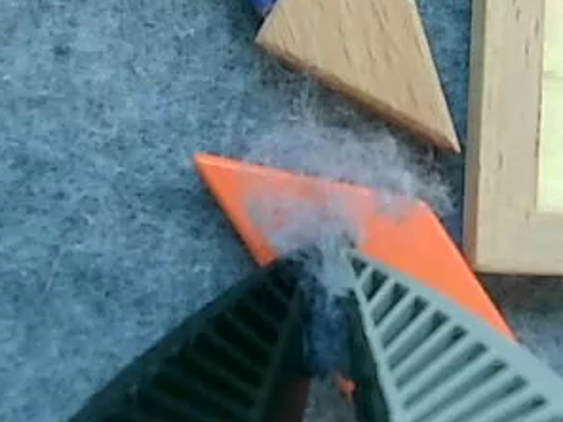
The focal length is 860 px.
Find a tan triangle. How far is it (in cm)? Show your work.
Pixel: (343, 21)
Opposite edges: (261, 47), (413, 0)
Apparent size = sqrt((413 - 261)**2 + (47 - 0)**2) = 159 px
Physical size ~ 2.3 cm
Depth = focal length * physical size / apparent size = 860 * 2.3 / 159 = 12.4 cm
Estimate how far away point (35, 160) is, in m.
0.126
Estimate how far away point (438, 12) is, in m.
0.136
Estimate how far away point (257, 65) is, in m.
0.131
